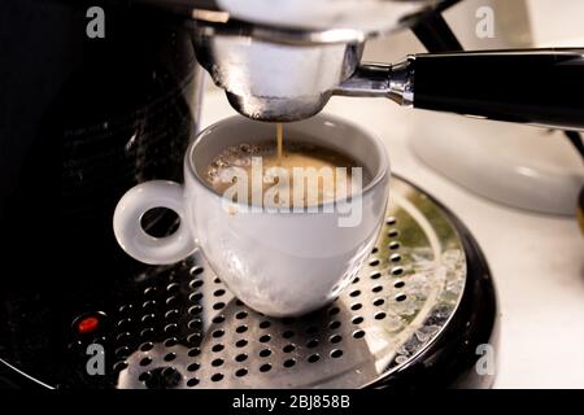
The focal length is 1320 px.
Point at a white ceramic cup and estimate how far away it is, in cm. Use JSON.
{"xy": [264, 239], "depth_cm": 40.7}
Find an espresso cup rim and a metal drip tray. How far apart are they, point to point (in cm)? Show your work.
Espresso cup rim: pixel (319, 118), depth ≈ 45.1 cm
Metal drip tray: pixel (304, 343), depth ≈ 43.6 cm
Offset in the image plane ≈ 7.6 cm
Depth offset = 45.1 − 43.6 = 1.5 cm
Distance = √(offset in the image plane² + depth offset²) = √(7.6² + 1.5²) = 7.7 cm
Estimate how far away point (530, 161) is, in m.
0.53
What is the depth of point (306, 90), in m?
0.38
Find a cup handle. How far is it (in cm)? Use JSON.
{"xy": [136, 232], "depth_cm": 43.4}
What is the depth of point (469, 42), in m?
0.53
